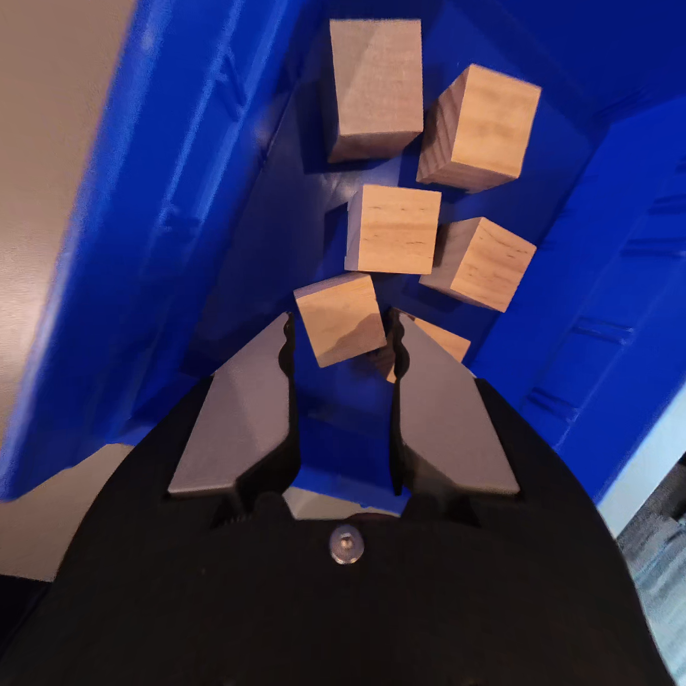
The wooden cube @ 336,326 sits 148 mm from the camera.
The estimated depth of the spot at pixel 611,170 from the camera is 178 mm.
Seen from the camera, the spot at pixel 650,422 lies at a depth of 126 mm.
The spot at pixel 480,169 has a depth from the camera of 142 mm.
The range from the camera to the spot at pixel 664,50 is 142 mm.
